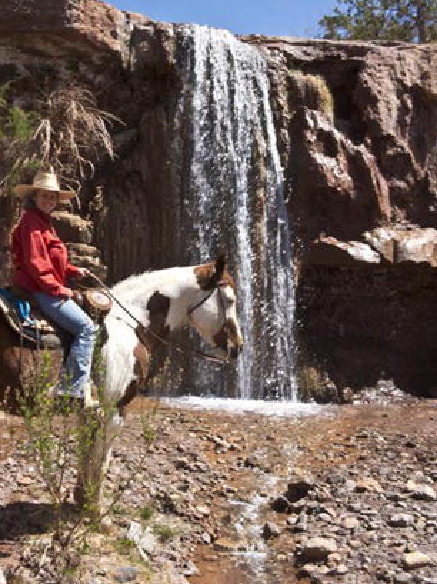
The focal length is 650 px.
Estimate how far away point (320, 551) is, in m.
4.98
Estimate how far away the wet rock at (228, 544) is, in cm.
527.3
